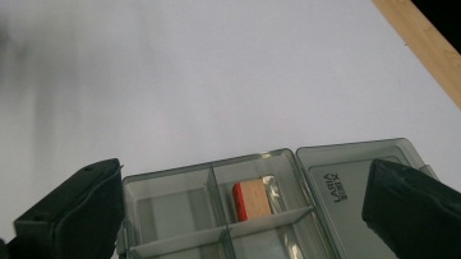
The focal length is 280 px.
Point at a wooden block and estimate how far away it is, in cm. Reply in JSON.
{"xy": [252, 204], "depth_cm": 21.7}
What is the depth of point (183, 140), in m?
0.259
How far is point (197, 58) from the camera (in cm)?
31.1
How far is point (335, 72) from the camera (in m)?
0.325
